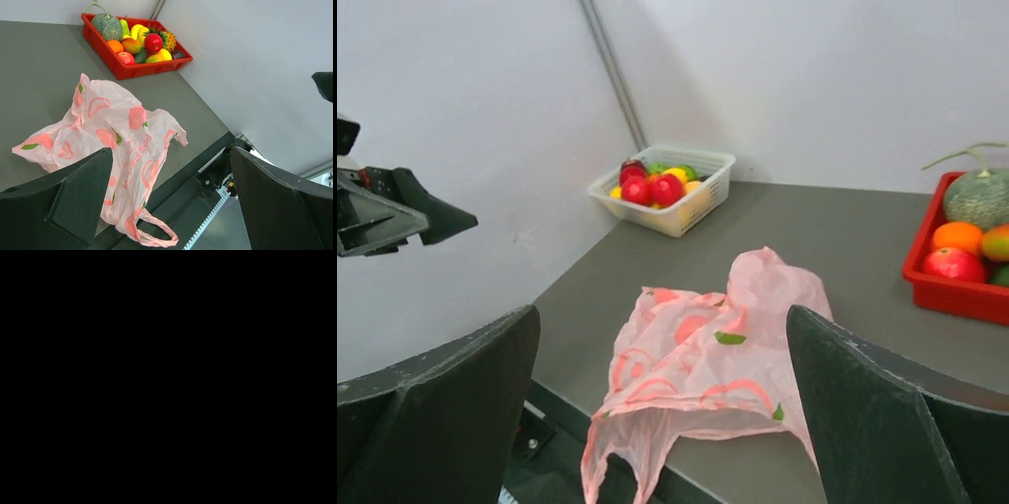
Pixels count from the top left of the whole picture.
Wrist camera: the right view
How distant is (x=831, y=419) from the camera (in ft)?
0.356

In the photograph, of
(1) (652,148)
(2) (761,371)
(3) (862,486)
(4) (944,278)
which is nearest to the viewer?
(3) (862,486)

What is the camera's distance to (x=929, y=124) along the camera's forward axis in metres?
0.749

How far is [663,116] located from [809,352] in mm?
1096

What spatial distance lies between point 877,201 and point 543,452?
792 millimetres

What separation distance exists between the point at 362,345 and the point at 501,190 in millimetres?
416

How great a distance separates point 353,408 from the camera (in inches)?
2.40

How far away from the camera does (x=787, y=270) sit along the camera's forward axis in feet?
1.987

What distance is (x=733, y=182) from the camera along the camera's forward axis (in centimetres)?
112.0

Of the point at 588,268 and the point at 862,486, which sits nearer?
the point at 862,486

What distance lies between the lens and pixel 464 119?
33.49 inches

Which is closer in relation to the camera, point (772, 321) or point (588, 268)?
point (772, 321)

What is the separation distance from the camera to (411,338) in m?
0.850

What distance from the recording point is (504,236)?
0.968m

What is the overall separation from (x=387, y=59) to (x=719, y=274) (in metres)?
0.737

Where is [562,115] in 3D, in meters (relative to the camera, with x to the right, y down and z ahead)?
(-0.283, -0.363, 1.021)

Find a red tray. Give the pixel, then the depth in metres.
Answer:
(951,295), 0.569 metres

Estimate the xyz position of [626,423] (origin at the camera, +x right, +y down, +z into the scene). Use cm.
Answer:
(-6.7, 22.9, 57.6)

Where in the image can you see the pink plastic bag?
(726, 346)
